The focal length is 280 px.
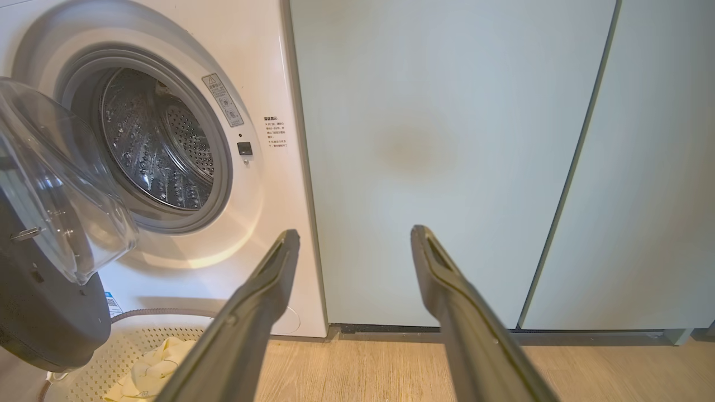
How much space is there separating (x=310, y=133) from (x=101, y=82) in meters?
0.404

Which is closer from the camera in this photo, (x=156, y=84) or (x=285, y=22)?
(x=285, y=22)

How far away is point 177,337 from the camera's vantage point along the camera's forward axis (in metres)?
0.581

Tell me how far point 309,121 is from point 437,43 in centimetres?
20.4

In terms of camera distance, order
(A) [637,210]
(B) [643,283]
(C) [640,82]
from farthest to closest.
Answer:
(B) [643,283] → (A) [637,210] → (C) [640,82]

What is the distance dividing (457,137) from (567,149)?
169 mm

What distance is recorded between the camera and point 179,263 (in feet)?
1.898

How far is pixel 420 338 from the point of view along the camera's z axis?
649 mm

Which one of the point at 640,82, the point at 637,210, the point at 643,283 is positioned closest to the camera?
the point at 640,82

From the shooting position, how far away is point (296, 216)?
484mm

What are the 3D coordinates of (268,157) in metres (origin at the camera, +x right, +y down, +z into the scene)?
(-0.136, -0.067, 0.434)

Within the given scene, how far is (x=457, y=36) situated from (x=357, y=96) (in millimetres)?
148

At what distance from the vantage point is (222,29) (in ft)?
1.167

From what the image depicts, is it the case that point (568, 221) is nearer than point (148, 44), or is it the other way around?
point (148, 44)

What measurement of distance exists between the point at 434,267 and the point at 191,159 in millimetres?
563

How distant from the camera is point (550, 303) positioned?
53.6cm

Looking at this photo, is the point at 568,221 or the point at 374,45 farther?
the point at 568,221

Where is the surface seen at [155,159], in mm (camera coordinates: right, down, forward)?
(-400, -79, 539)

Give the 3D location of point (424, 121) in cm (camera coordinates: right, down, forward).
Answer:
(10.1, -11.2, 39.5)

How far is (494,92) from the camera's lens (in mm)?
371

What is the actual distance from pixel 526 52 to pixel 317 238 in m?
0.432

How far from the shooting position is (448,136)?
0.402m

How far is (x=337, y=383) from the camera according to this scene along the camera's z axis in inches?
22.42
